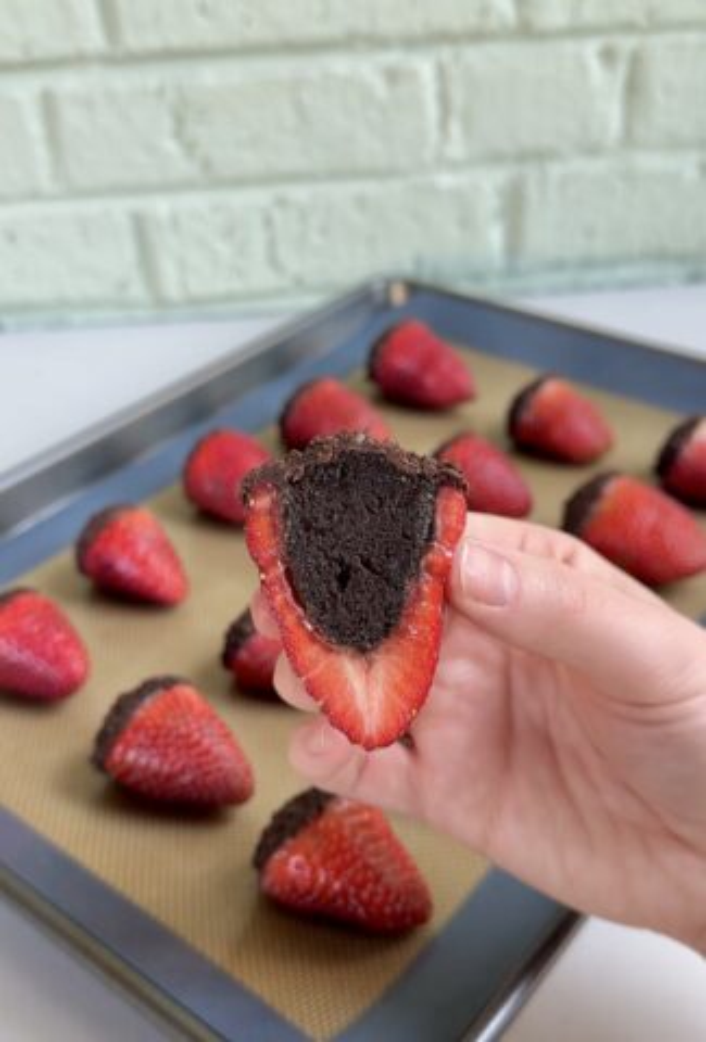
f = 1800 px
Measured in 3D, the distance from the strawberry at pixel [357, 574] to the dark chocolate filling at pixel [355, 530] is 0.7 centimetres.
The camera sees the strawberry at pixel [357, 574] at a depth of 29.4 centimetres.
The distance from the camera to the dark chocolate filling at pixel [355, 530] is 29.4 centimetres.
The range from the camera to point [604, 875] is 33.6 centimetres.
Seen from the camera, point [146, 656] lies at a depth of 42.3 centimetres.
